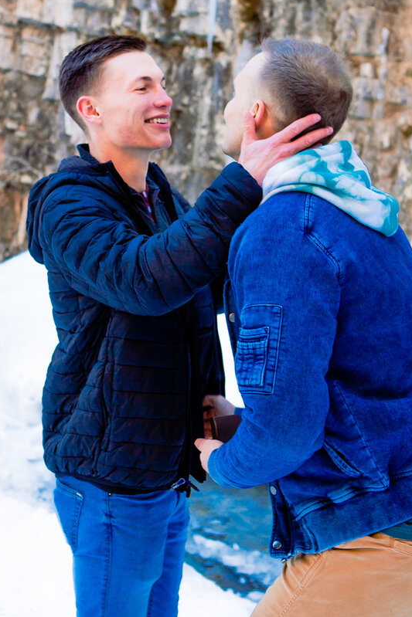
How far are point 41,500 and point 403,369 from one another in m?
2.61

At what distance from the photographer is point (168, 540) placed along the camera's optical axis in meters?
2.11

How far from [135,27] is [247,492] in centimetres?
664

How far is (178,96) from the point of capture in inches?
376

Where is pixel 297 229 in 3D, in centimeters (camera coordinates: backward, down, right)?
(-143, -13, 16)

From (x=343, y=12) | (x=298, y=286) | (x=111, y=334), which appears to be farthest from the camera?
(x=343, y=12)

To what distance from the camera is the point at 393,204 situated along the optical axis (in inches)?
61.3

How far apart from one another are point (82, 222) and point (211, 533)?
2.49 metres

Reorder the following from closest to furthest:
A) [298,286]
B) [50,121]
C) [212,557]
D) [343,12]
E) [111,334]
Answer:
[298,286]
[111,334]
[212,557]
[343,12]
[50,121]

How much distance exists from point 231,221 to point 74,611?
1.81m

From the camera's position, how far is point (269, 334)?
142 cm

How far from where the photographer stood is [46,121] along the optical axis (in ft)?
34.5

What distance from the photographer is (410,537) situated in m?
1.50

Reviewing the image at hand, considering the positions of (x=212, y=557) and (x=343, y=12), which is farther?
(x=343, y=12)

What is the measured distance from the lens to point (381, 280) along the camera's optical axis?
1.47 m

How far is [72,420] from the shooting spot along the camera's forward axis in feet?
5.96

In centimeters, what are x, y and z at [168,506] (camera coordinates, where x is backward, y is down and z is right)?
(-193, 43, -8)

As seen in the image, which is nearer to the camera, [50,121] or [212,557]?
[212,557]

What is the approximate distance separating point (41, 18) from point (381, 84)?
14.4ft

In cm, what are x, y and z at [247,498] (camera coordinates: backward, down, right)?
(-431, 93, 20)

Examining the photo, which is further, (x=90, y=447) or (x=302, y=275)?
(x=90, y=447)

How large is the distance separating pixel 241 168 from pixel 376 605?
80 cm

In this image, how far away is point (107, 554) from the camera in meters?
1.83
